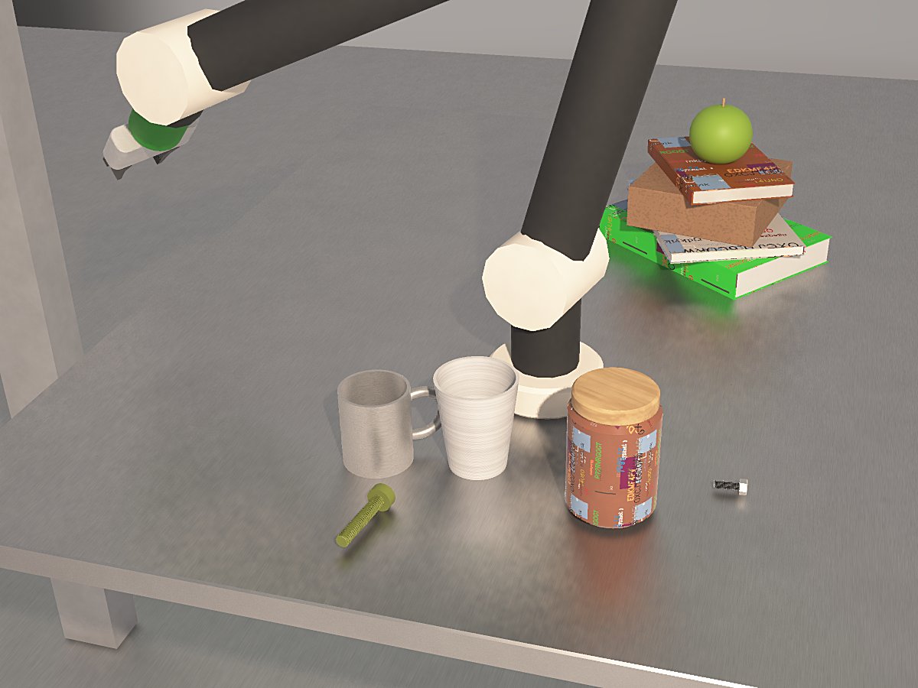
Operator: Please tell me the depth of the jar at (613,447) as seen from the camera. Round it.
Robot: about 1.0 meters
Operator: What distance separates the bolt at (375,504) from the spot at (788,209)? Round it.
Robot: about 0.8 meters
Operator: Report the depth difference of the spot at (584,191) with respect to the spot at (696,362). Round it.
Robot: about -0.2 meters
